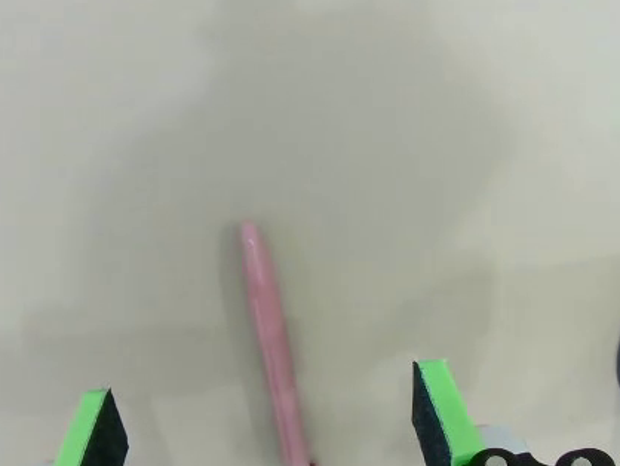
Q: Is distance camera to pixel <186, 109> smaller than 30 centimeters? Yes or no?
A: yes
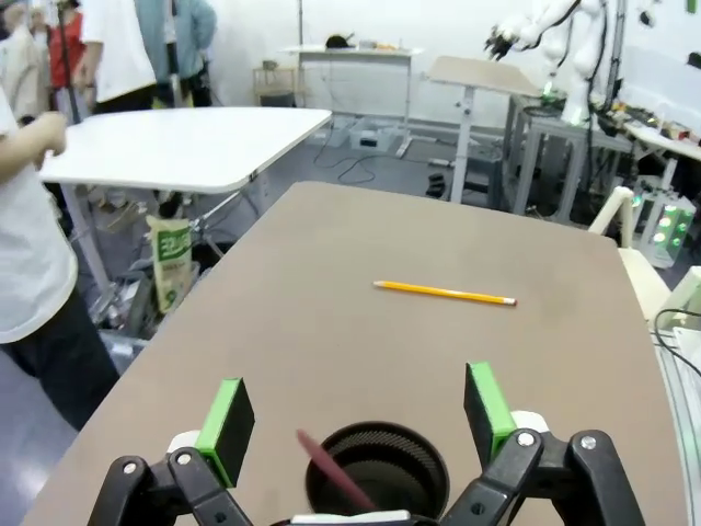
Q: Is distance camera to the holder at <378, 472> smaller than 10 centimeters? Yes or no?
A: no
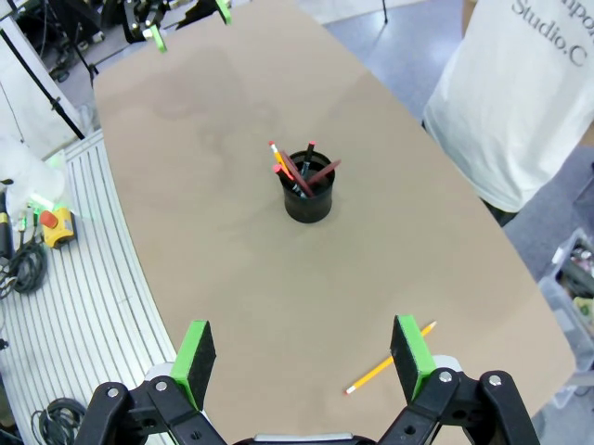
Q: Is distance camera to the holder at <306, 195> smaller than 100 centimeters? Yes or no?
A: yes
